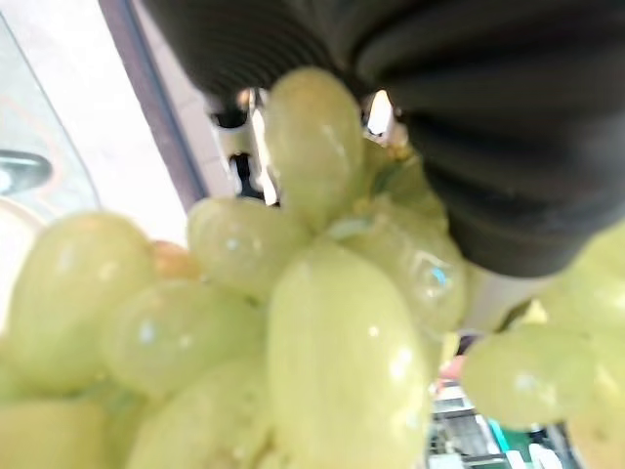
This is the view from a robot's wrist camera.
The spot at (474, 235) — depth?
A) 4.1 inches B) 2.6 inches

B)

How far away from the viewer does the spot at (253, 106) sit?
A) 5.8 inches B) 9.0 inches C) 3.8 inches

C)

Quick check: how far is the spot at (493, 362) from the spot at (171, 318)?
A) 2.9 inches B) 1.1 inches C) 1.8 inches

A)

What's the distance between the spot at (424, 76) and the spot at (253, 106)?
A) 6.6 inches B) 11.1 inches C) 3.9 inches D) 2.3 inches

D)

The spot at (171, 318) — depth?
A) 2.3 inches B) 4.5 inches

A)

